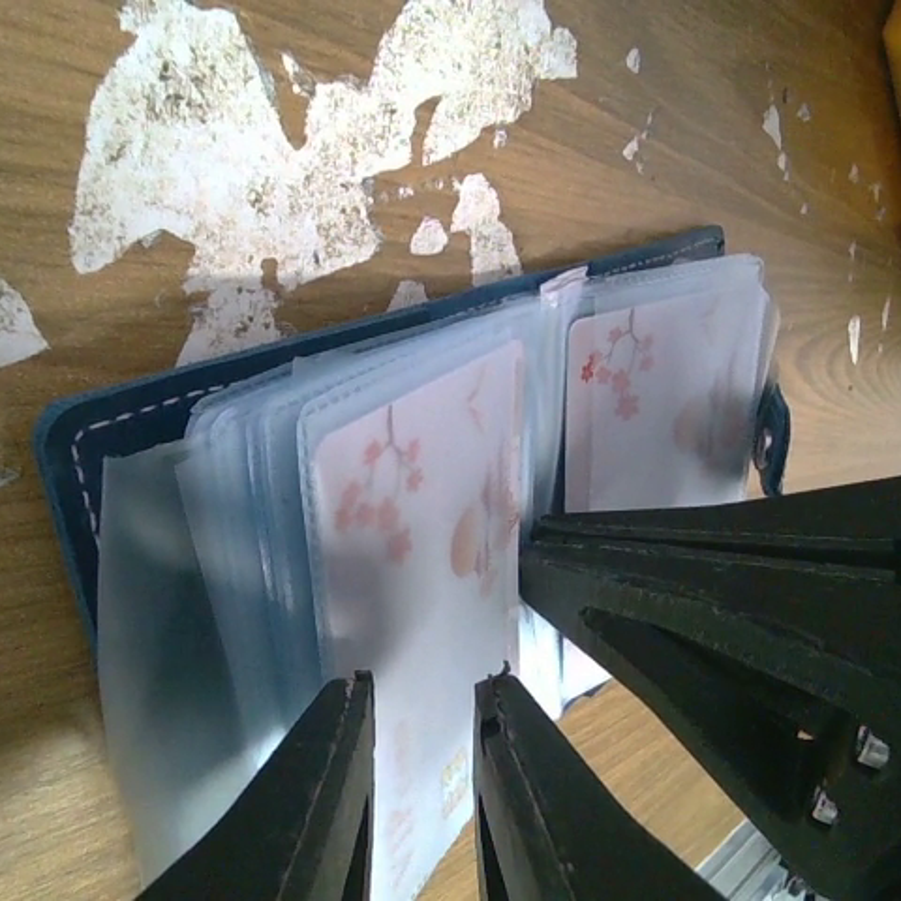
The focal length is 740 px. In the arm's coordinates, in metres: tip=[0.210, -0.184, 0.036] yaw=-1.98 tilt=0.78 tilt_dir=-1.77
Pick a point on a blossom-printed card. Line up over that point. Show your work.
Blossom-printed card: pixel (413, 524)
Going straight down, the gripper lands at: (365, 685)
Gap right in the picture ≈ 0.011 m
Gap up in the picture ≈ 0.021 m
Picture right, in the arm's axes = (cos(yaw), sin(yaw)) = (cos(-1.98), sin(-1.98)) = (-0.398, -0.917)
Picture up, in the arm's axes = (-sin(yaw), cos(yaw)) = (0.917, -0.398)
Move = gap right * picture right + gap up * picture up = 0.011 * (-0.398, -0.917) + 0.021 * (0.917, -0.398) = (0.015, -0.018) m
New position = tip + move = (0.210, -0.184) + (0.015, -0.018) = (0.225, -0.202) m
Distance to move = sqrt(0.015^2 + (-0.018)^2) = 0.023 m
Lined up before the move (within 0.02 m)? 0.023 >= 0.02, so no
